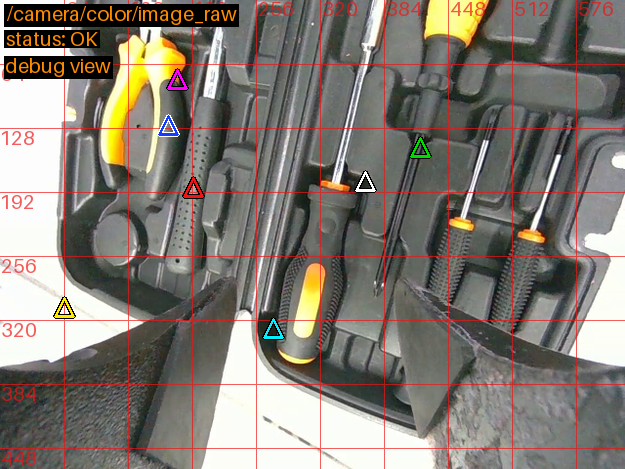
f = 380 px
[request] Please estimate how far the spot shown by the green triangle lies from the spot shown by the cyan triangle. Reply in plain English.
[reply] Estimated: 4.8 inches.
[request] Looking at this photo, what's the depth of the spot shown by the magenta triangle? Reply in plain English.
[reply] Approximately 8.8 inches.
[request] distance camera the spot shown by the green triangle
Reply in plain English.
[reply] 7.0 inches or so.
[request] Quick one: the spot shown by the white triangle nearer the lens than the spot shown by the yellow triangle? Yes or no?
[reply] yes
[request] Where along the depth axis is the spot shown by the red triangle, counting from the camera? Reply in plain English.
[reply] Depth: 8.8 inches.
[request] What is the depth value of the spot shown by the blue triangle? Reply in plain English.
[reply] It's 8.7 inches away.
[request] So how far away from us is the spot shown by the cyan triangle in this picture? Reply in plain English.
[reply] Estimated at 8.3 inches.
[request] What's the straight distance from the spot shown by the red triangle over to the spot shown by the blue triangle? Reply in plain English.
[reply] ~1.5 inches
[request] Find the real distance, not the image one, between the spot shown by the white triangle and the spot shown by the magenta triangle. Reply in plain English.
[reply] 5.1 inches
